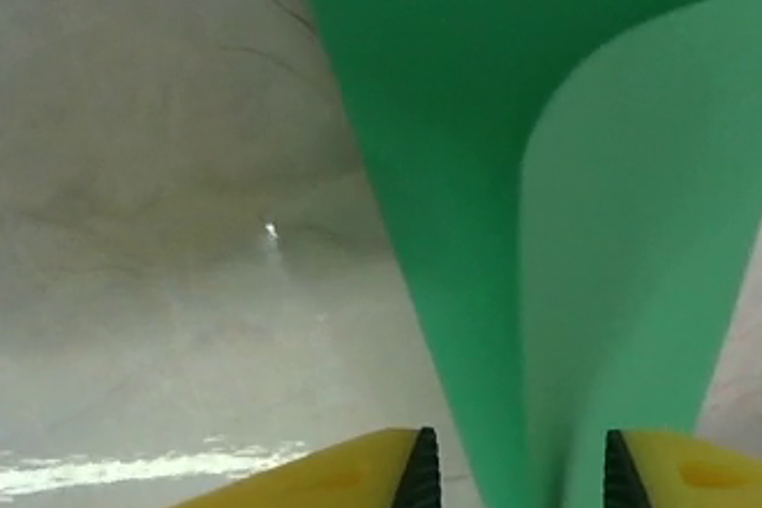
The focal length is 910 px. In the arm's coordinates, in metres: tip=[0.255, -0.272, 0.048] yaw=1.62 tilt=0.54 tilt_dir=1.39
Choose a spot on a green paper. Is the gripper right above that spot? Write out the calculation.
Green paper: pixel (569, 116)
Spot straight below the gripper: (395, 294)
Offset right in the picture: about 0.023 m
Offset up in the picture: about 0.021 m
Picture right, in the arm's axes = (cos(yaw), sin(yaw)) = (cos(1.62), sin(1.62)) = (-0.049, 0.999)
Picture up, in the arm's axes = (-sin(yaw), cos(yaw)) = (-0.999, -0.049)
Move = offset right * picture right + offset up * picture up = 0.023 * (-0.049, 0.999) + 0.021 * (-0.999, -0.049) = (-0.022, 0.022) m
Target = tip + move = (0.255, -0.272) + (-0.022, 0.022) = (0.233, -0.250) m
Distance to move = sqrt((-0.022)^2 + 0.022^2) = 0.031 m
Lined up (within 0.02 m)? 0.031 >= 0.02, so no
